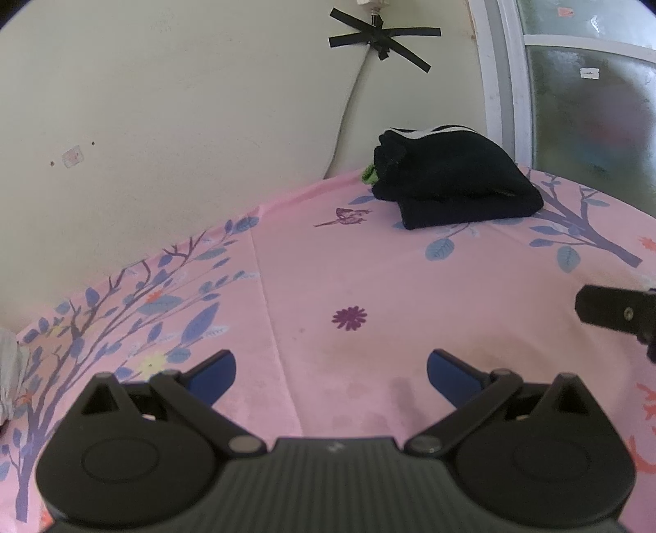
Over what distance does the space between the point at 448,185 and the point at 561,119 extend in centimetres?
37.2

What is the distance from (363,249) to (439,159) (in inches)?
6.58

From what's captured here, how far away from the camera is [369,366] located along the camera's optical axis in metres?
0.189

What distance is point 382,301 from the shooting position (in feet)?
0.779

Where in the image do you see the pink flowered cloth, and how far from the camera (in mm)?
(369, 267), 283 mm

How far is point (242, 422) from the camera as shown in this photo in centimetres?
16.9

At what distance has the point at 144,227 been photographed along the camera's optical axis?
39.9 cm

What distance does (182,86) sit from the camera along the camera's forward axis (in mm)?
325

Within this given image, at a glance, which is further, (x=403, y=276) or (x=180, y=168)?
(x=180, y=168)

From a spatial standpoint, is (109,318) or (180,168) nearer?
(109,318)

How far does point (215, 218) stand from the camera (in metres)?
0.443

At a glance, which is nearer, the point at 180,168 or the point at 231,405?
the point at 231,405

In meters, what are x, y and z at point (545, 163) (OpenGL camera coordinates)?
(0.435, 0.242, -0.485)

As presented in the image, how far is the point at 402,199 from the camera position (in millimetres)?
327

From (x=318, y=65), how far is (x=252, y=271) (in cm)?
33.5

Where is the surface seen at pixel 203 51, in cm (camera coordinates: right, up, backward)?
(-18.6, 32.4, -31.0)

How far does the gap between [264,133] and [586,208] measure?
0.468 metres

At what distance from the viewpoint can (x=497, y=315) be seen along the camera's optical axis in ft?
0.646
